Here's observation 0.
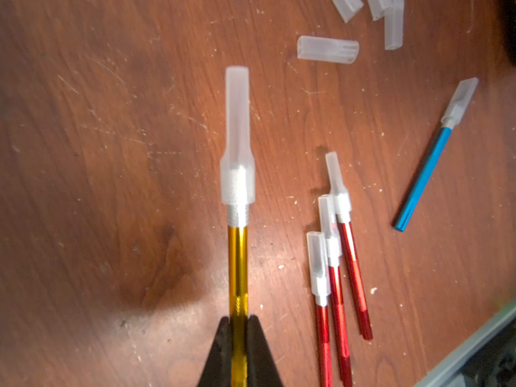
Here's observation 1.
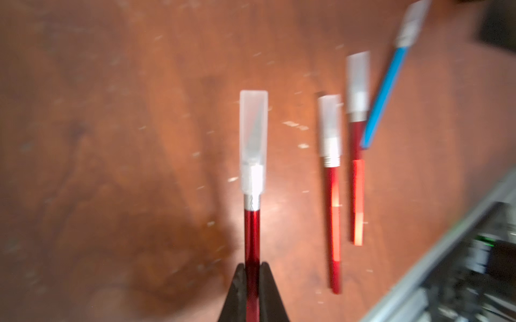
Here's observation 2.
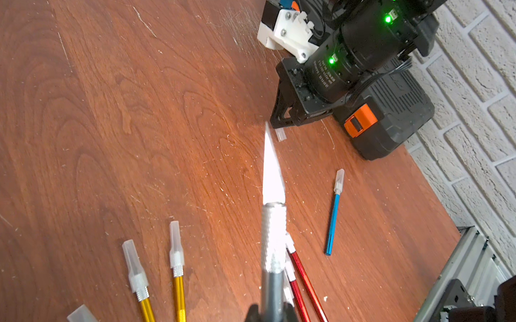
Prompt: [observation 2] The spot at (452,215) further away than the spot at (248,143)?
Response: Yes.

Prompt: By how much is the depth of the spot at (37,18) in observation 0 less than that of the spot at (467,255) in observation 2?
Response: 379 millimetres.

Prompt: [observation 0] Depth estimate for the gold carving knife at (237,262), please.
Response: 83 millimetres.

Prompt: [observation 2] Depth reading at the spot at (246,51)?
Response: 431 millimetres.

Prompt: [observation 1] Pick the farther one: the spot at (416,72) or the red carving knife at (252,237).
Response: The spot at (416,72).

